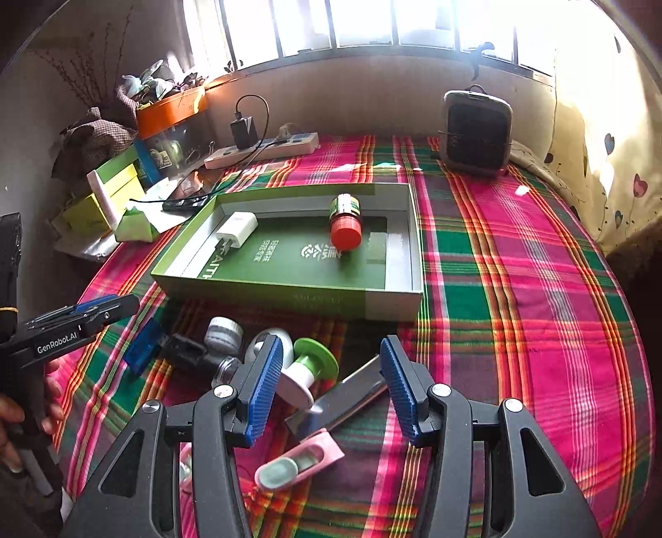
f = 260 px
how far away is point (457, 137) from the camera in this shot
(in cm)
Point (457, 137) lies at roughly 30.5 centimetres from the camera.

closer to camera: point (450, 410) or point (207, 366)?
Between point (450, 410) and point (207, 366), the one that comes first in depth is point (450, 410).

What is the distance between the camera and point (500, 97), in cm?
Point (500, 97) appears at a camera distance of 35.5 centimetres.

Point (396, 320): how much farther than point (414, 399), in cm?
The range offset of point (396, 320) beyond point (414, 399) is 10.7 centimetres.

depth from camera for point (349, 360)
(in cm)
From where the picture was taken, point (349, 360) is about 16.7 centimetres away.

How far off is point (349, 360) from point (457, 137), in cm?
Point (349, 360) lies at a distance from point (457, 137) of about 35.0 centimetres.

